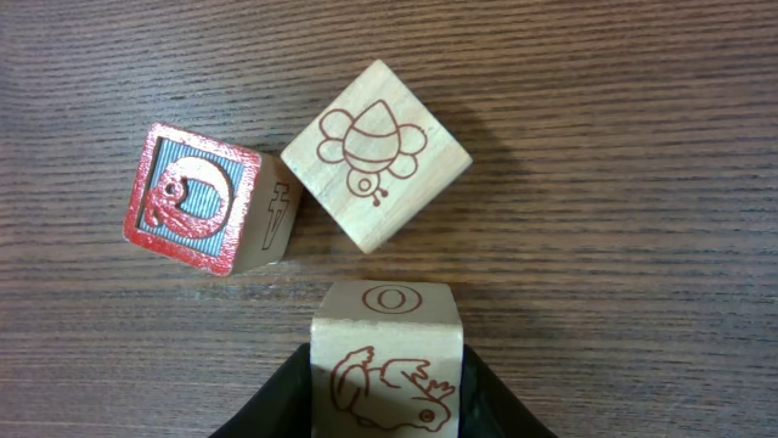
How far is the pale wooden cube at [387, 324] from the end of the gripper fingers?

1.9 cm

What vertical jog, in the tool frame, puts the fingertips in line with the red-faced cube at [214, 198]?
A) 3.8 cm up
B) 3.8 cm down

A) 3.8 cm up

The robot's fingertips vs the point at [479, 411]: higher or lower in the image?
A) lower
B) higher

B) higher

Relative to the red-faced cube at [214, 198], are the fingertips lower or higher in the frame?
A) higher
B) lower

B) lower

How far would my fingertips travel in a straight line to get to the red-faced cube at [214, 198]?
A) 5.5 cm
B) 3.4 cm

A) 5.5 cm

